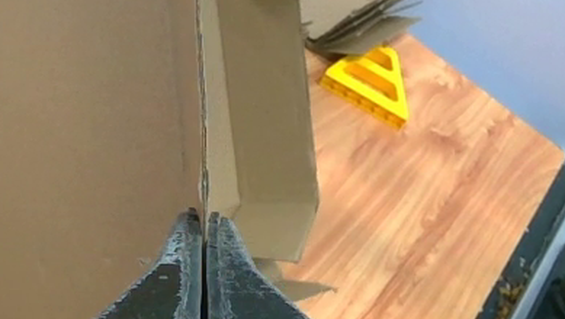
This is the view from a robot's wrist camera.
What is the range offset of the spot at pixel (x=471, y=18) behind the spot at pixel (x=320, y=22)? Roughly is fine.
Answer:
about 12 cm
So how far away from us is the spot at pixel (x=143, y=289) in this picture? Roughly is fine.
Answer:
about 9 cm
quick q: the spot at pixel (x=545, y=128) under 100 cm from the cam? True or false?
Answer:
true
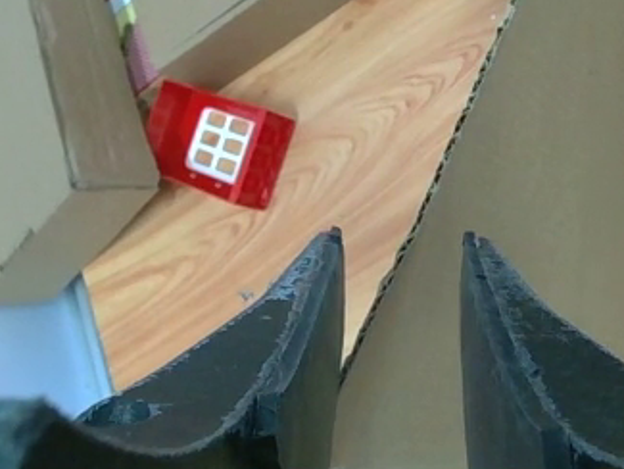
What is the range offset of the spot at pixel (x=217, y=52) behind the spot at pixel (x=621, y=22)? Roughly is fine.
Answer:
about 28 cm
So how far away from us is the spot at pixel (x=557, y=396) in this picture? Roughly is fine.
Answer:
about 8 cm
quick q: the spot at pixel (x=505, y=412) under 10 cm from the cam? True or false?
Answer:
true
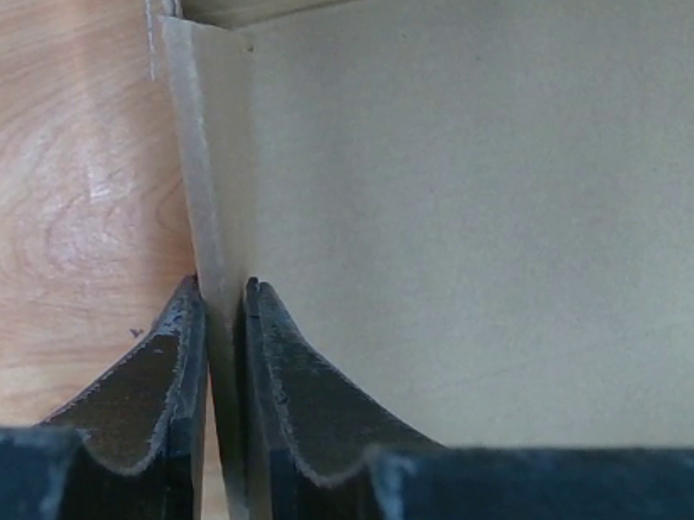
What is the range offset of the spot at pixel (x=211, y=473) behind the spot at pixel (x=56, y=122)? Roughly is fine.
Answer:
about 3 cm
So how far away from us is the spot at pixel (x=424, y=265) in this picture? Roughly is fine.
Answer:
about 19 cm
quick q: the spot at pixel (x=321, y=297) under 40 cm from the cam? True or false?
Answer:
true
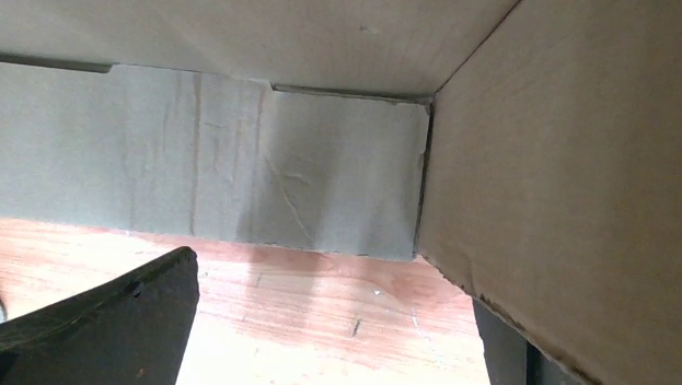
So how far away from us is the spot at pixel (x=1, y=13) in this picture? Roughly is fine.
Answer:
about 13 cm
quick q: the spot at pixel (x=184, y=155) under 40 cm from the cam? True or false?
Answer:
true
